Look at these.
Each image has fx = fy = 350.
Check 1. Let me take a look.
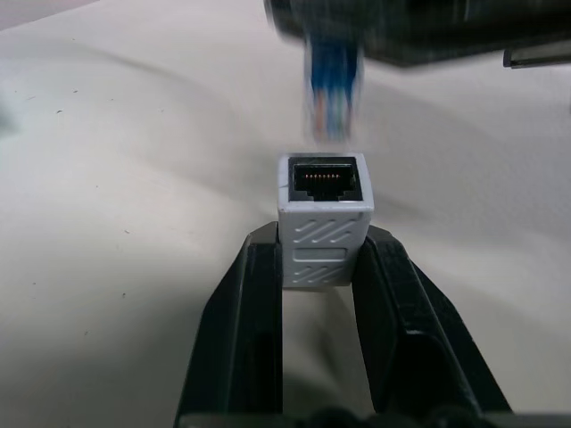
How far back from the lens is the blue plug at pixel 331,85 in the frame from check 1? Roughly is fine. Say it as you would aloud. seven centimetres
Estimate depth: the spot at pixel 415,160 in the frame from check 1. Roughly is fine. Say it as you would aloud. fifteen centimetres
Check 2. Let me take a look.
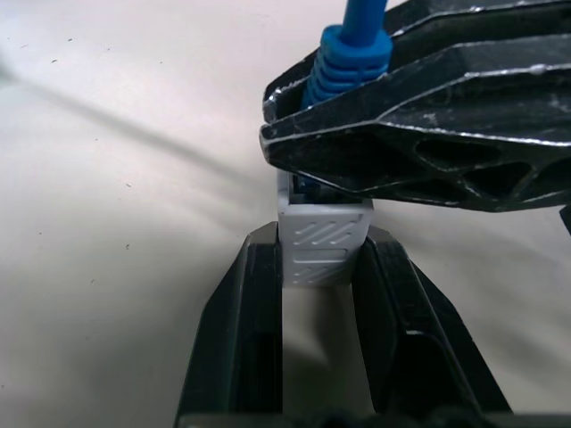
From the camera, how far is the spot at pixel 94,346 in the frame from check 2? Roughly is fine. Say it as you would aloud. nine centimetres
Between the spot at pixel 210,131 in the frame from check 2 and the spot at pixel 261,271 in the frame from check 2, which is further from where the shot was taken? the spot at pixel 210,131 in the frame from check 2
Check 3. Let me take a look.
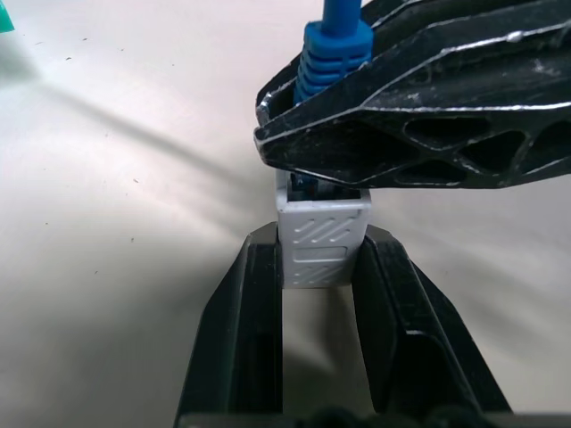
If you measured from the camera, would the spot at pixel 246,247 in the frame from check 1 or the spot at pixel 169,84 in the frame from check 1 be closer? the spot at pixel 246,247 in the frame from check 1
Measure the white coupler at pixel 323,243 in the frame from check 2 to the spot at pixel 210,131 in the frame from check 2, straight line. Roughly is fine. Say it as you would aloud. seven centimetres
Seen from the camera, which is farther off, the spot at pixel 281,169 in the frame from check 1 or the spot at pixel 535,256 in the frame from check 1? the spot at pixel 535,256 in the frame from check 1
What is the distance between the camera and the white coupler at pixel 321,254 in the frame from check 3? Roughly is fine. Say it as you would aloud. eight centimetres
